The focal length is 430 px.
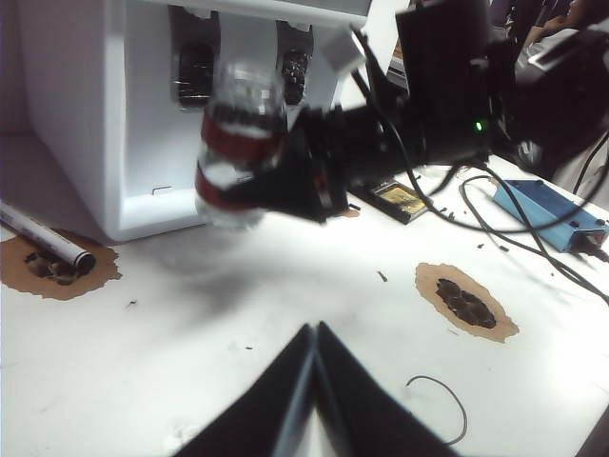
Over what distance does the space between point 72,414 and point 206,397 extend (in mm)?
86

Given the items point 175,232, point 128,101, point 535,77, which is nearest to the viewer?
point 535,77

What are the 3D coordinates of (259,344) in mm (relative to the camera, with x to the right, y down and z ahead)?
(-46, 98, 371)

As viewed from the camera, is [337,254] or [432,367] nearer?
[432,367]

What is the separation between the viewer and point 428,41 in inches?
10.83

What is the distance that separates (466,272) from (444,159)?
0.268m

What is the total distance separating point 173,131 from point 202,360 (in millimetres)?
225

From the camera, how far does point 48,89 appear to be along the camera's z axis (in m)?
0.479

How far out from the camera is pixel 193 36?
374 mm

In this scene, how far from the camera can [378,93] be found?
0.301 meters

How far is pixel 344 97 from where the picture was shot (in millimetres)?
883

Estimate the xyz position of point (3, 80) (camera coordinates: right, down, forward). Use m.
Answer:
(-0.379, -0.183, 0.528)

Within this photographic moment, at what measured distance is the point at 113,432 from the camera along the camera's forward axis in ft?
0.928

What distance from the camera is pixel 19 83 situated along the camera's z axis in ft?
1.775

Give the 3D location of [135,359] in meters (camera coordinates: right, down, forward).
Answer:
(-0.135, 0.098, 0.330)

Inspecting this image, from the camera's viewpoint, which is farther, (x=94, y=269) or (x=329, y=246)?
(x=329, y=246)

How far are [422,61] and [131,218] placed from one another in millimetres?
308

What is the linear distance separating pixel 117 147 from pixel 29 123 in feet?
0.891

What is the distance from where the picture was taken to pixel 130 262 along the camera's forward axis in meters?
0.410

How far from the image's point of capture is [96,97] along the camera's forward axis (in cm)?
37.2

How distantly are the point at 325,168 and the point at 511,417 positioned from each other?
0.274 metres

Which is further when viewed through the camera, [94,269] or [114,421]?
[94,269]

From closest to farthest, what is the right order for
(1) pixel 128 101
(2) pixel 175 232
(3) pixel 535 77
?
(3) pixel 535 77, (1) pixel 128 101, (2) pixel 175 232
